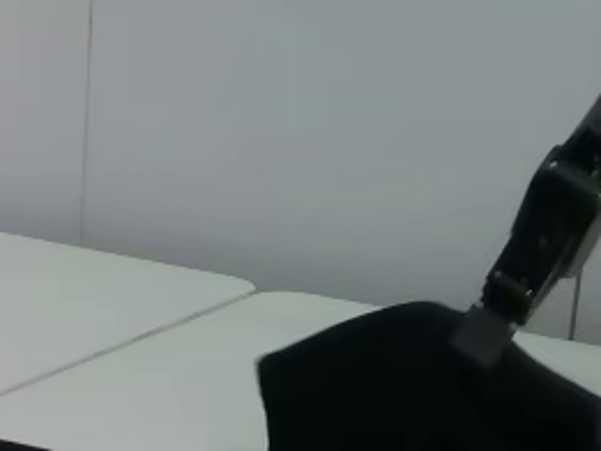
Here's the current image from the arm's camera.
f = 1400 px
Determine the distance from the surface at x=443, y=249 to the surface at x=549, y=35.
Answer: 6.0 inches
the surface at x=270, y=445 further from lens than the surface at x=549, y=35
(Y/N)
Answer: N
Need to know if the surface at x=67, y=429 is further from the camera than the surface at x=321, y=83. (Y/N)
Answer: N
